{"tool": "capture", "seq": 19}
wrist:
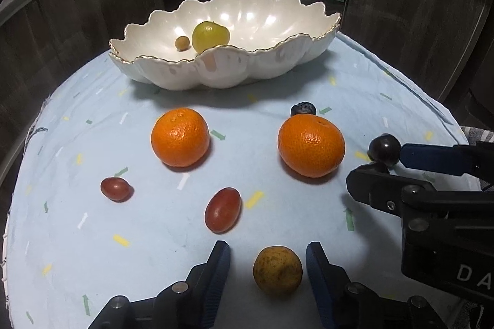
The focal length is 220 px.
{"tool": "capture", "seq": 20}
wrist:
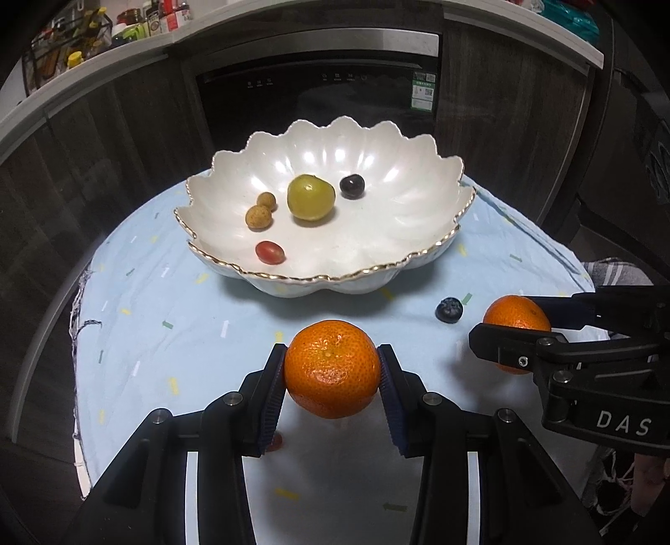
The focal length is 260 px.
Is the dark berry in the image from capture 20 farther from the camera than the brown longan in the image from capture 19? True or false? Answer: true
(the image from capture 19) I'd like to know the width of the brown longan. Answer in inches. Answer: 1.0 in
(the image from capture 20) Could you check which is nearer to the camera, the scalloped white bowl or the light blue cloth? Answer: the scalloped white bowl
